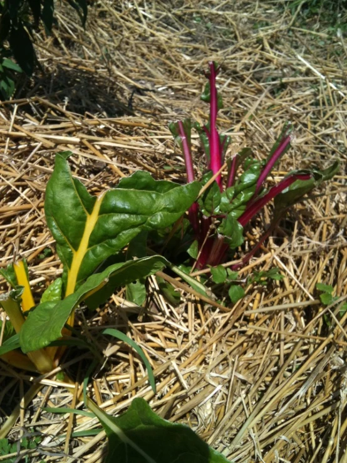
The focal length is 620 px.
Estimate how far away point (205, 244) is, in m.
0.895
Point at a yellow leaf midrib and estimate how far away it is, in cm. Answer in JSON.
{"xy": [82, 247], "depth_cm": 76.4}
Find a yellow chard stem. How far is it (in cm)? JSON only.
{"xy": [19, 318], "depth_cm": 72.8}
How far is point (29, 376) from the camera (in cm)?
78.6
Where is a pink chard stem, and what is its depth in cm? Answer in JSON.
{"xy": [213, 125], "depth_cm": 91.8}
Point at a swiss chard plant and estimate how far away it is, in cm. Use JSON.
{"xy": [237, 185], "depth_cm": 86.6}
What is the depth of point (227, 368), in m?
0.834
